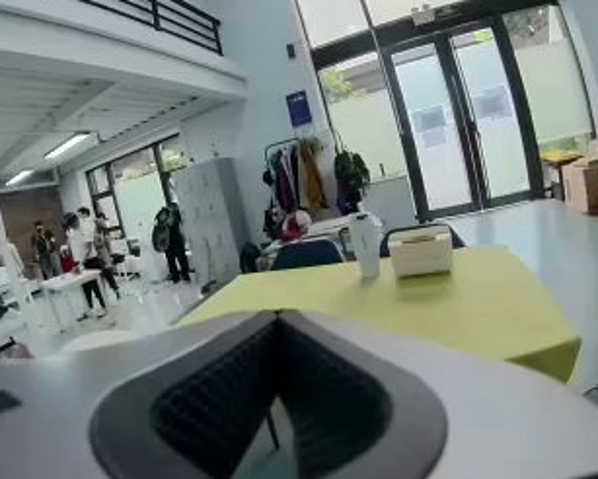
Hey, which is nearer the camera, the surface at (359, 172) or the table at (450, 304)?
table at (450, 304)

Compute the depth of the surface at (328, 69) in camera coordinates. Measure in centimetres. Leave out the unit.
362.9

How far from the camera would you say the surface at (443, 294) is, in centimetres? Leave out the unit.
84.7

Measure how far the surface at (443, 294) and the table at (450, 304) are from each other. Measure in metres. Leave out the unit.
0.064

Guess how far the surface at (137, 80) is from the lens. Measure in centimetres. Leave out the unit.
230.4

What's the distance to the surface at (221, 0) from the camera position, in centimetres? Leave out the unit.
348.4

